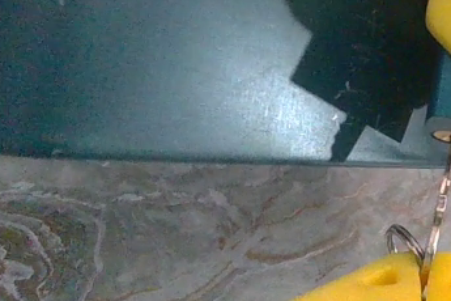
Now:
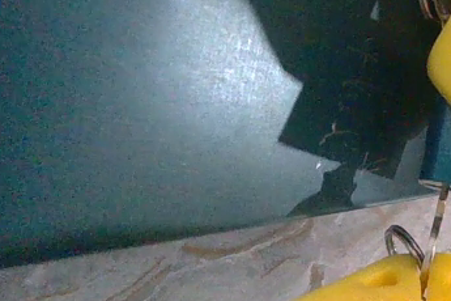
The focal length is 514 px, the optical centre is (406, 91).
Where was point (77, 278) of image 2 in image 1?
[160, 277]
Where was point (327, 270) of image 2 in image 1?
hidden
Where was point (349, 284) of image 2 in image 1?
on the gripper
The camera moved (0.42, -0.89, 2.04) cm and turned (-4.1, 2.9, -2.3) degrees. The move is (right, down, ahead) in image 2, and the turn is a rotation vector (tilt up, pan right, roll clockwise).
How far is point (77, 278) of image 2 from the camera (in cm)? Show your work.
In image 1: (160, 277)
Lens distortion: small
Without the rotation = (160, 277) rotated by (4.1, -2.9, 2.3) degrees = (127, 230)
Parallax in x = 127 − 77 = 50 px
Pixels from centre = 127 − 406 = -279 px
Depth = (focal length × move right − pixels from centre × move ahead) ÷ parallax = (514 × 0.42 − (-279) × 2.04) ÷ 50 = (215.88 − (-569.16)) ÷ 50 = 785.04 ÷ 50 = 15.7 cm
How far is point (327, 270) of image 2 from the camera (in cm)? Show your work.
In image 1: hidden, so can't triangulate
Depth by eye ≈ 20.5 cm
